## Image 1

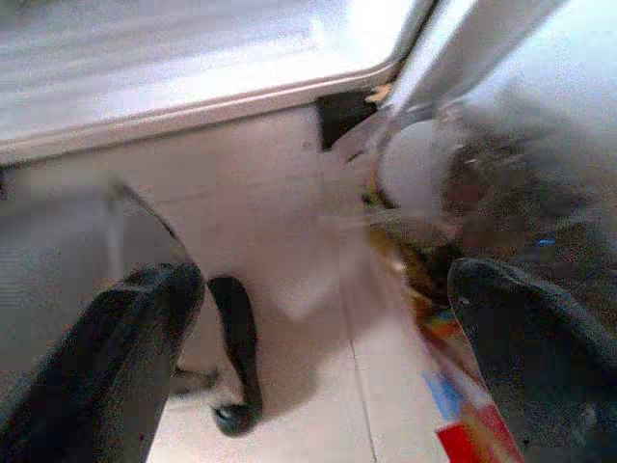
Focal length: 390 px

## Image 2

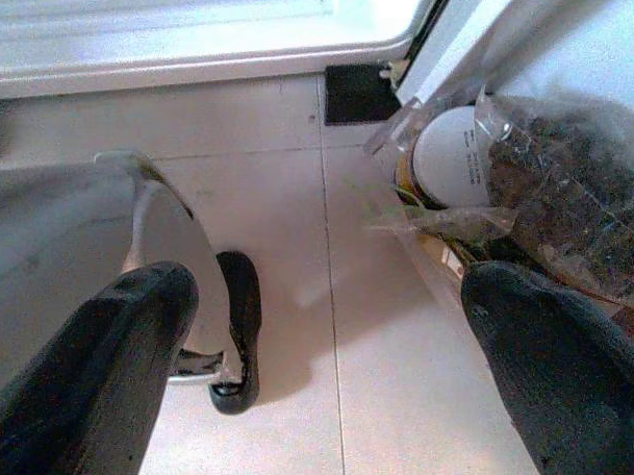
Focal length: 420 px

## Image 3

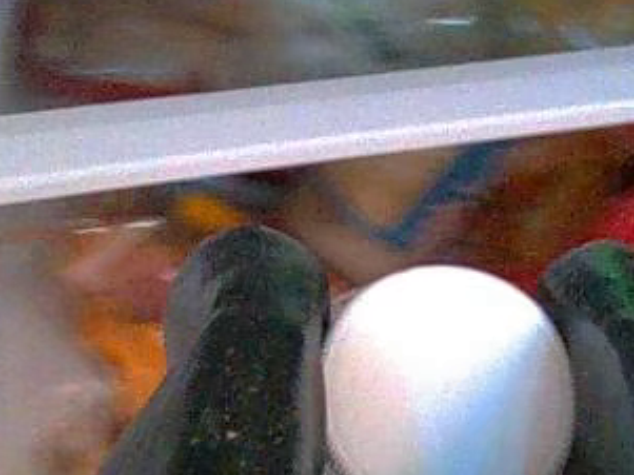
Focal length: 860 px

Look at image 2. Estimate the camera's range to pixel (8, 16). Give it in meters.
Close to 0.450 m.

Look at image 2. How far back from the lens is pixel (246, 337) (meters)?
0.495 m or so.

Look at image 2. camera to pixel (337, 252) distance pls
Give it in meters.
About 0.567 m from the camera.

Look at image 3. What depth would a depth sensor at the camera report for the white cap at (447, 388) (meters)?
Looks like 0.086 m.

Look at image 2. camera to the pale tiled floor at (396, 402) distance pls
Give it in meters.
The camera is 0.554 m from the pale tiled floor at (396, 402).

